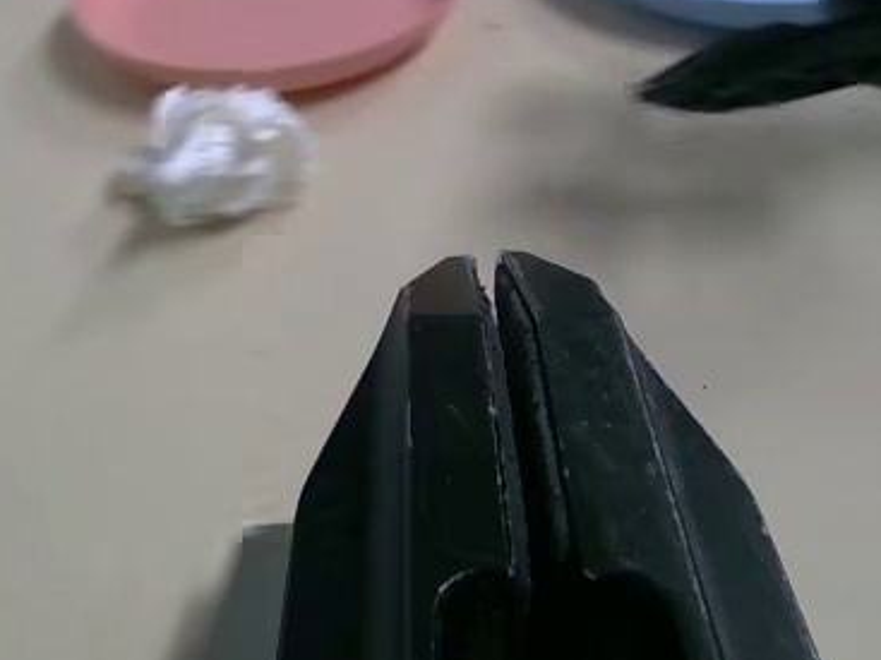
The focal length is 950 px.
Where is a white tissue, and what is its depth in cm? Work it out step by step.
Position in the image: (229, 154)
Endpoints: (136, 154), (311, 160)
Apparent span = sqrt((311 - 136)**2 + (160 - 154)**2) = 175 px
True span ~ 6.6 cm
Distance from the camera = focal length * true span / apparent span = 950 * 6.6 / 175 = 35.8 cm
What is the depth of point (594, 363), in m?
0.071
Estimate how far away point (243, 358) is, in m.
0.297
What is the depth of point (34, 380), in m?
0.295
